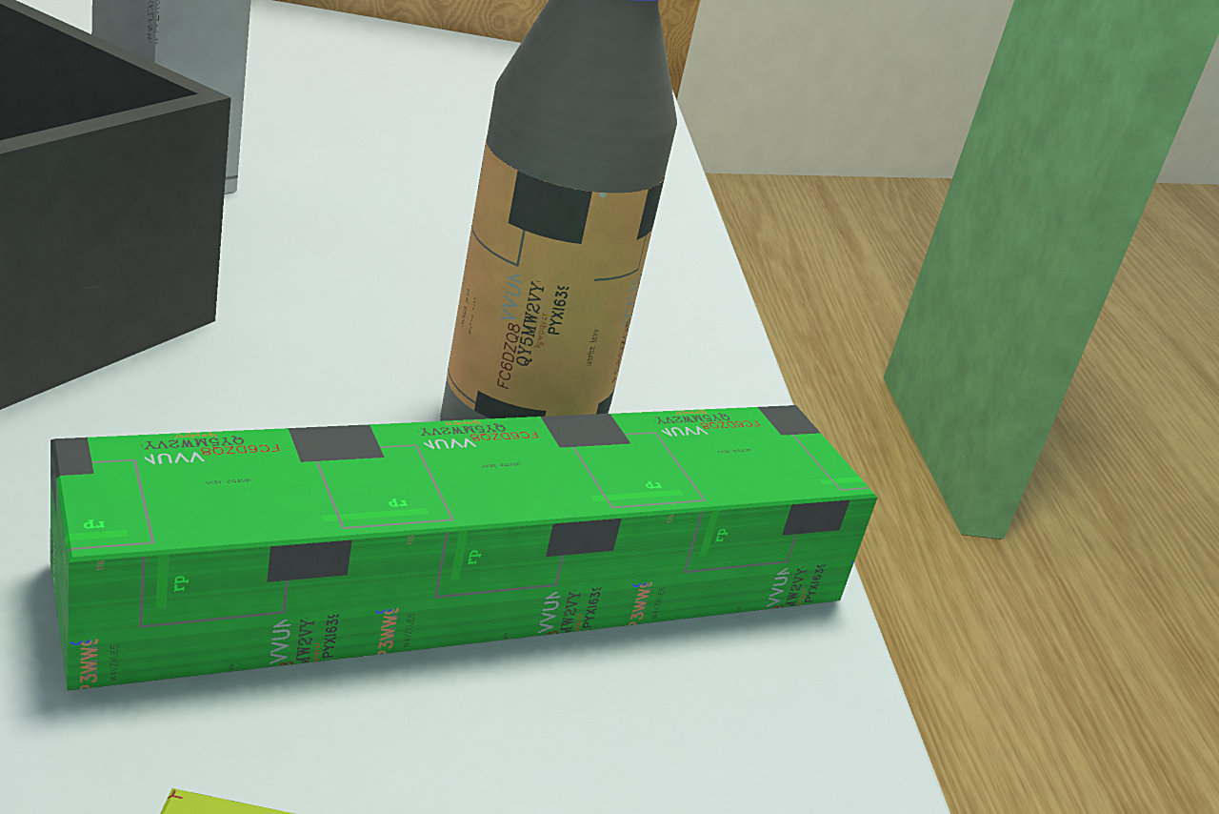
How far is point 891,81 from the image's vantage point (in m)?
3.40

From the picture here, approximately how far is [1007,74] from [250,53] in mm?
1791

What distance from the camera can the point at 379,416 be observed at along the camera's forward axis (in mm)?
426

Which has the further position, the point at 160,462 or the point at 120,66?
the point at 120,66

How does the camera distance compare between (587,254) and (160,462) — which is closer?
(160,462)

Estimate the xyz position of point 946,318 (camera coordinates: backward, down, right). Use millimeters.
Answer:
(-2350, -146, 556)

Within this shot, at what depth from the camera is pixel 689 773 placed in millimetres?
325

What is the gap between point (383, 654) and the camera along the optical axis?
33.8 centimetres

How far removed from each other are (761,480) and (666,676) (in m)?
0.06

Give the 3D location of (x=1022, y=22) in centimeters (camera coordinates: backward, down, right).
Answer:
(-220.5, -59.6, 64.0)

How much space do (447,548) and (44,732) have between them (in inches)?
3.66

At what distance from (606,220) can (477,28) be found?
1.381 ft

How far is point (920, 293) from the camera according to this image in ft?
8.11

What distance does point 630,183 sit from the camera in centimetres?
37.4

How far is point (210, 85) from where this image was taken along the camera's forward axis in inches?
19.90

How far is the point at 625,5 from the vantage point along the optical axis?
1.176 ft

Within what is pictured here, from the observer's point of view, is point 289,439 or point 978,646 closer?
point 289,439
